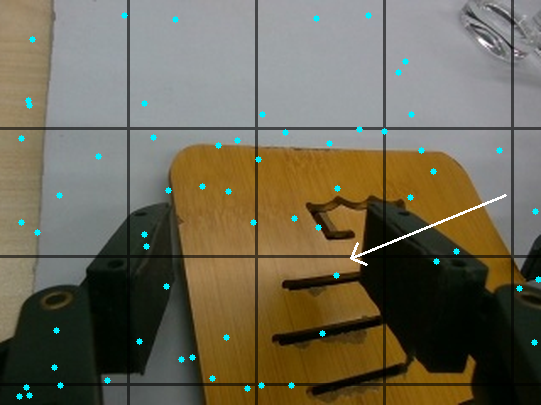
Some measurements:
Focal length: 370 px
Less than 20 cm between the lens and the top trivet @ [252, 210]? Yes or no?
yes
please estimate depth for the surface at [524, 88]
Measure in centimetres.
29.6
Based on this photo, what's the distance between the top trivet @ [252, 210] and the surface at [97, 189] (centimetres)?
5.3
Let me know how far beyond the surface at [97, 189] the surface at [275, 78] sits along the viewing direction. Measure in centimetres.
6.6
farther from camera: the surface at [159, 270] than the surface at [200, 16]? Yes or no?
no
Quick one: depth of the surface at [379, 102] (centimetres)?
21.0
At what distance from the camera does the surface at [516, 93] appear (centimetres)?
28.5
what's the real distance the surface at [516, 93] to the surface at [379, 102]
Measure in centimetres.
14.3
